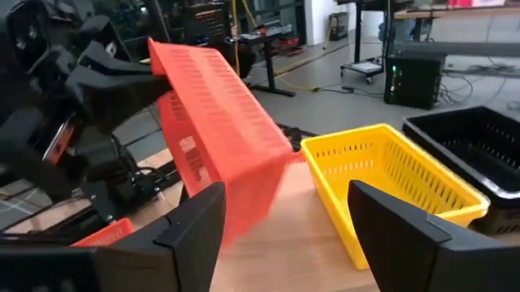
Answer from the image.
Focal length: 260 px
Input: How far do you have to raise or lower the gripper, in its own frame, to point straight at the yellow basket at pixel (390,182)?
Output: Down 9.8 centimeters.
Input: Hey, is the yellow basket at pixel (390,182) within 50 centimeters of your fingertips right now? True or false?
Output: True.
